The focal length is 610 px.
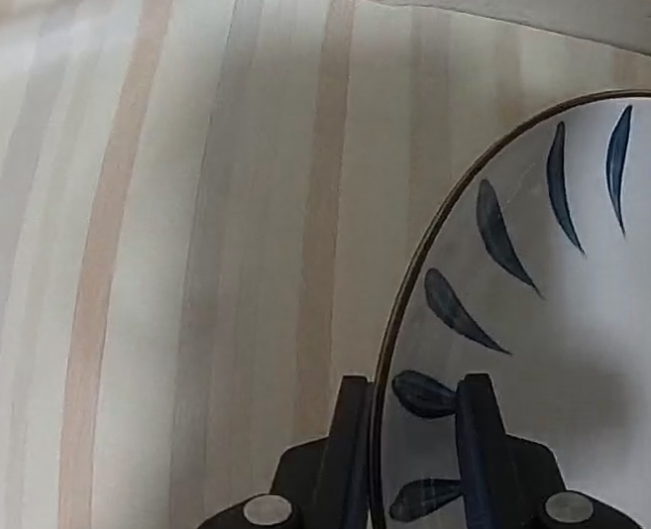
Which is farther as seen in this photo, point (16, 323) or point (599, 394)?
point (16, 323)

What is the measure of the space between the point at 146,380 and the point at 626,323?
0.550 ft

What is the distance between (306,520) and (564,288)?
0.10 metres

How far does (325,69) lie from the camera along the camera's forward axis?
0.26 m

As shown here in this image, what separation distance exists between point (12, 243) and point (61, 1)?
12.3 cm

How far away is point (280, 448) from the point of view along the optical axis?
218 millimetres

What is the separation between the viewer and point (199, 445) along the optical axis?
0.22 metres

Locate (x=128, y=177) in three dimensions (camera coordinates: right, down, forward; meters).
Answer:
(-0.082, -0.035, 0.240)

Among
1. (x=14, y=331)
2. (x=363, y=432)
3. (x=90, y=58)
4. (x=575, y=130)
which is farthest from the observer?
(x=90, y=58)

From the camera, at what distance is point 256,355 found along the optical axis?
8.93 inches

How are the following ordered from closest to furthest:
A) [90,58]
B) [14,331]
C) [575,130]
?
[575,130]
[14,331]
[90,58]

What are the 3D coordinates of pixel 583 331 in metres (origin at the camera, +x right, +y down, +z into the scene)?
(0.067, 0.018, 0.148)

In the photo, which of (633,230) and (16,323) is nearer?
(633,230)

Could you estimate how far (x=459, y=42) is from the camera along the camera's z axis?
0.899 feet

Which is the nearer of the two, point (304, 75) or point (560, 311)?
point (560, 311)

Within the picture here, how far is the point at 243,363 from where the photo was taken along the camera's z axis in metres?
0.23

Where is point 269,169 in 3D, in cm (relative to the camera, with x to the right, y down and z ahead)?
(-2.4, -3.9, 24.7)

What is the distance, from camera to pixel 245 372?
0.23m

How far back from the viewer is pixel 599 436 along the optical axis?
0.477 ft

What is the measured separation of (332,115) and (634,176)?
14.3cm

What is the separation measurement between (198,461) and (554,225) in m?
0.15

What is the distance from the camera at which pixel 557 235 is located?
5.71 inches
